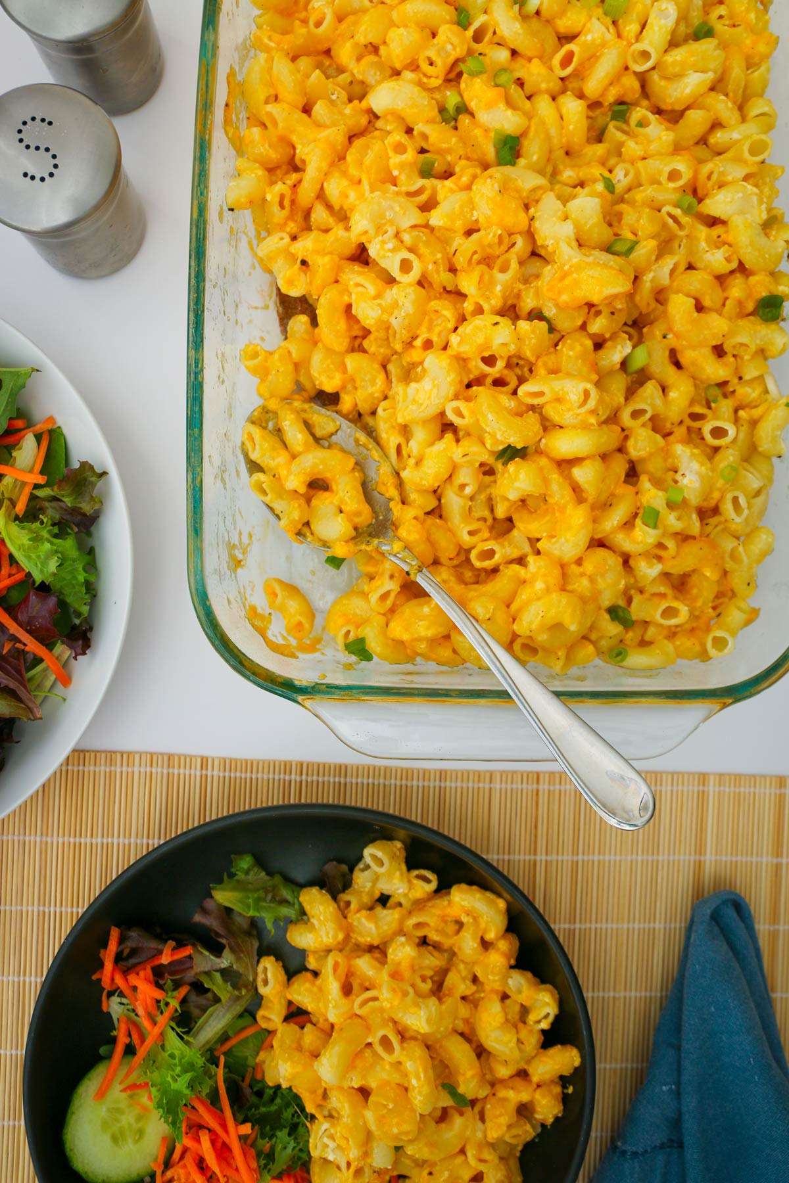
Query: Of the metal serving spoon and the shredded carrot located at (x=155, y=1033), which sits deeper in the scene?
Result: shredded carrot
Query: How much jaw opening does the shredded carrot located at (x=155, y=1033) require (cm)? Digits only.
Result: 0.4
Query: How long does the metal serving spoon measure from end to end (cm)? Digits only.
Result: 19.6
